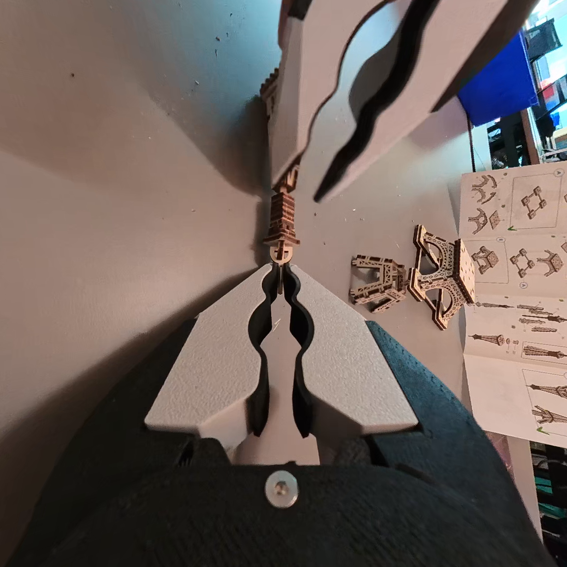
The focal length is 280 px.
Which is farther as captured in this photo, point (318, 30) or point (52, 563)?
point (318, 30)

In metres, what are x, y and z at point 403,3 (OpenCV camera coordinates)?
(0.171, -0.396, 0.418)

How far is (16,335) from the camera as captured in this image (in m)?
0.083

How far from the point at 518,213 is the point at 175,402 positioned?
1.563ft

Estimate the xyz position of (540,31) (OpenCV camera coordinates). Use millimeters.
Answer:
(2642, -2578, 3019)

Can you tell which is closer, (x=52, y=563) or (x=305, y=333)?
(x=52, y=563)

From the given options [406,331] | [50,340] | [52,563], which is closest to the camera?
[52,563]

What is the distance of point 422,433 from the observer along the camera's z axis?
0.062 m

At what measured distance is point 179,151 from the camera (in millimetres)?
132

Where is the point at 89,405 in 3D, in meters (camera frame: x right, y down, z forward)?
(-0.063, 0.040, 0.091)

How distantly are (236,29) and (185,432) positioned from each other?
0.695 feet

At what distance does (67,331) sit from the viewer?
0.299ft

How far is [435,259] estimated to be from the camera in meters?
0.324

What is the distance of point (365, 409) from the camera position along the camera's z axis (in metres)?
0.066

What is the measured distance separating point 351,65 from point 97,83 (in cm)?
24.4

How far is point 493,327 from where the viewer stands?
0.340 metres

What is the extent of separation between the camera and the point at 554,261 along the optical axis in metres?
0.355

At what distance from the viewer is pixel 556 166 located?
362mm

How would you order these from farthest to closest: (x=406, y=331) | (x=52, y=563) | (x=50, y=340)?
1. (x=406, y=331)
2. (x=50, y=340)
3. (x=52, y=563)

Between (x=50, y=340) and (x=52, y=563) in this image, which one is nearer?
(x=52, y=563)

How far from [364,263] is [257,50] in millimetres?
153

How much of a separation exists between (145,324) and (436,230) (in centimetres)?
35.5

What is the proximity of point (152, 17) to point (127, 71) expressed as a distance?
36 mm
